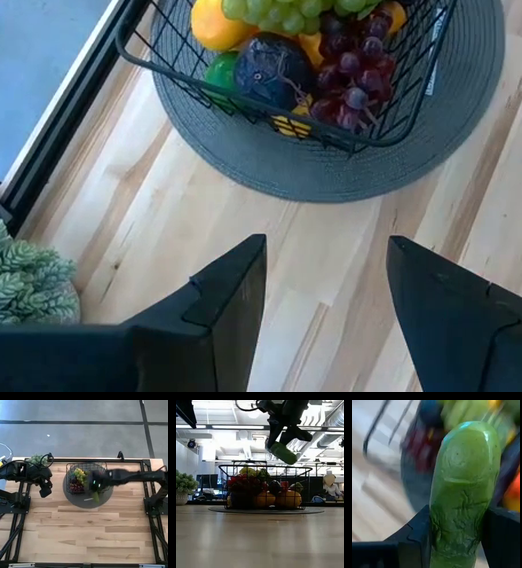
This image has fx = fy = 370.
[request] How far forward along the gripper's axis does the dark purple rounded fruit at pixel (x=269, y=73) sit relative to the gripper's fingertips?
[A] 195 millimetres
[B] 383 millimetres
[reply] A
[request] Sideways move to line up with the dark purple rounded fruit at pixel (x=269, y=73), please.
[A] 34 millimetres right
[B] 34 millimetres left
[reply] B
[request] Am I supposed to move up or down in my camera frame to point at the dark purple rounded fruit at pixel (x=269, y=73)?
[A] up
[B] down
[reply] A
